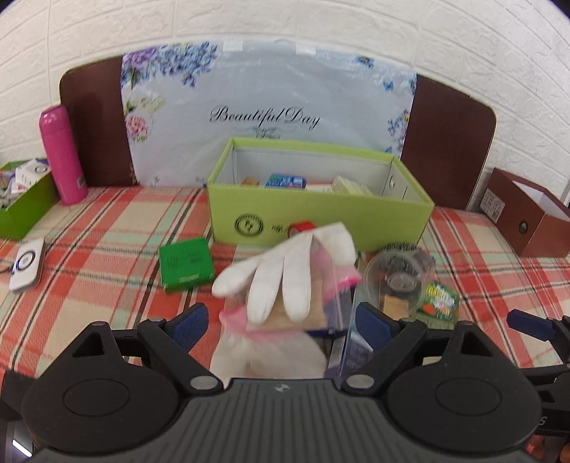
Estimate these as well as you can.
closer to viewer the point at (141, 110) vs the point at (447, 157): point at (141, 110)
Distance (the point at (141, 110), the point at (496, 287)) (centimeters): 64.6
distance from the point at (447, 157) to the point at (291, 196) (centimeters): 35.2
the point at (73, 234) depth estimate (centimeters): 32.5
